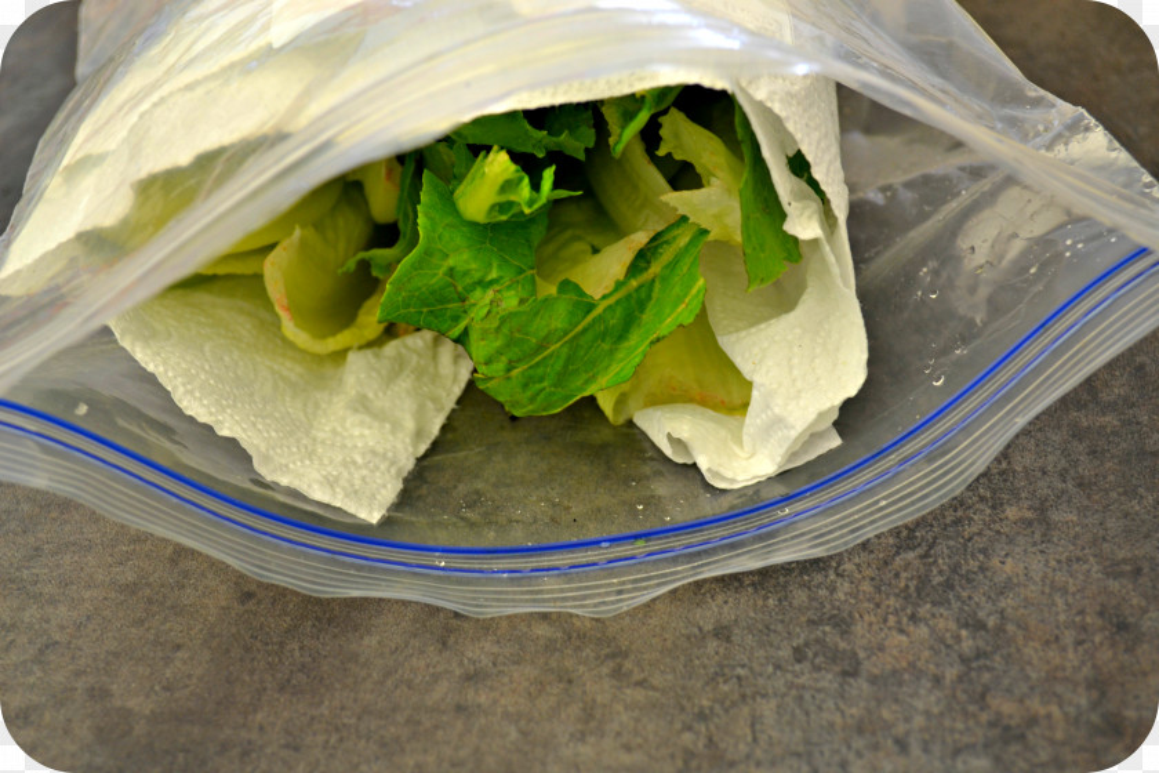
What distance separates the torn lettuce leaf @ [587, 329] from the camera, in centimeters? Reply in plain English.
The torn lettuce leaf @ [587, 329] is at a depth of 36.9 centimeters.
